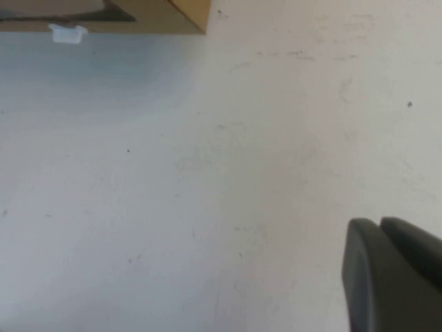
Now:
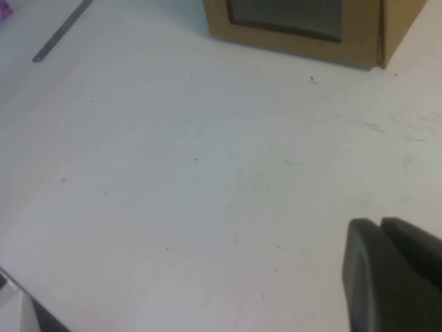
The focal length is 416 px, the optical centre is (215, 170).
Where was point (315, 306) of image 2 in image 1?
[288, 284]
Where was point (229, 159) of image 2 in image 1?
[161, 141]
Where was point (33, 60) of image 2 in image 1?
out of view
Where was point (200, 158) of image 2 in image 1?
[131, 148]
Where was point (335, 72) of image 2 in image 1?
out of view
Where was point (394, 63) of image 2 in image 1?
out of view
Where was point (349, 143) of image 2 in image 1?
[278, 84]
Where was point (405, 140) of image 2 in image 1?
[335, 62]
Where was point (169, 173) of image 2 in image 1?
[105, 176]
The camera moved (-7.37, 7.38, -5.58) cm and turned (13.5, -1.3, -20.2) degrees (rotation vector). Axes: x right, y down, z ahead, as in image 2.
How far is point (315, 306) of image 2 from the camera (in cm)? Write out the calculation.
In image 1: (288, 284)
Lens distortion: small
With the camera's turn undone = (288, 284) rotated by (-13.5, 1.3, 20.2) degrees = (239, 421)
Shift in y = 421 - 306 = 115 px
Pixels from centre = 421 - 170 = 251 px
Depth = (focal length * move down - pixels from centre * move ahead) / shift = (416 * 7.38 - 251 * (-5.58)) / 115 = (3070.08 - (-1400.58)) / 115 = 4470.66 / 115 = 38.9 cm
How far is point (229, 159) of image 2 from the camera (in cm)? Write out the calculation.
In image 1: (161, 141)
Lens distortion: small
With the camera's turn undone = (161, 141) rotated by (-13.5, 1.3, 20.2) degrees = (166, 222)
Shift in x = 166 - 229 = -63 px
Pixels from centre = 166 - 215 = -49 px
Depth = (focal length * move right - pixels from centre * move ahead) / shift = (416 * (-7.37) - (-49) * (-5.58)) / (-63) = (-3065.92 - 273.42) / (-63) = -3339.34 / (-63) = 53.0 cm
